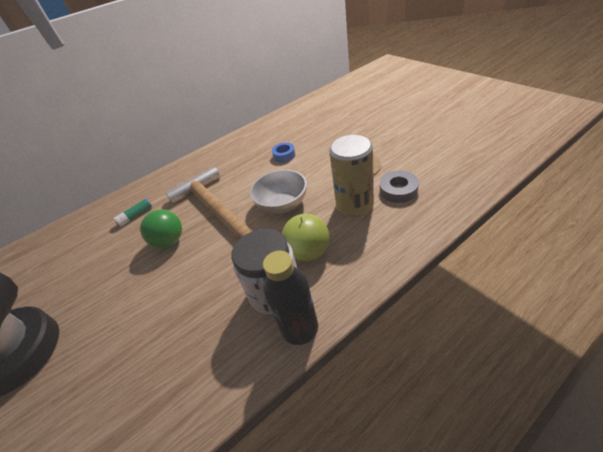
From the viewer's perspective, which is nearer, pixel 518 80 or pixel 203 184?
pixel 203 184

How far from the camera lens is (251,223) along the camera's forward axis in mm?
608

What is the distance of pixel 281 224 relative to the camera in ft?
1.945

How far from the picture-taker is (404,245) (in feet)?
1.696

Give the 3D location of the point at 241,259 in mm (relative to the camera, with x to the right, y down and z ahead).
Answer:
(-73, 41, 418)

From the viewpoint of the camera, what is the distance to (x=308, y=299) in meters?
0.387

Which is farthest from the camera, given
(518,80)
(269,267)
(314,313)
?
(518,80)

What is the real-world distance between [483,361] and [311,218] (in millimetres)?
898

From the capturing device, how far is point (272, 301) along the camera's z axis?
369 millimetres

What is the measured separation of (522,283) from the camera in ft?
3.991

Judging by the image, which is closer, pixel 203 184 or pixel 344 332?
pixel 344 332

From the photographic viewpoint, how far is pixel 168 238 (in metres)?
0.564

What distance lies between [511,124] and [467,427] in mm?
812

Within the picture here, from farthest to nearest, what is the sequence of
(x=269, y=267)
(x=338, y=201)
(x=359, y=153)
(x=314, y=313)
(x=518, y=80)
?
(x=518, y=80) > (x=338, y=201) > (x=359, y=153) > (x=314, y=313) > (x=269, y=267)

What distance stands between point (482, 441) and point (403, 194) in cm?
79.0

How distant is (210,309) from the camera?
0.493 metres

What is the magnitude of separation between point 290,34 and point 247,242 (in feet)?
2.784

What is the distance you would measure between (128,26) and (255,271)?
720 millimetres

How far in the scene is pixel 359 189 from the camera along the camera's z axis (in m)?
0.532

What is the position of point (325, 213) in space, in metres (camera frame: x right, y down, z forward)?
(0.043, -0.023, 0.596)

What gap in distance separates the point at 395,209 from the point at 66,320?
1.791 ft

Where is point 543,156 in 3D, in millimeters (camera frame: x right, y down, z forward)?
(436, -126, 607)
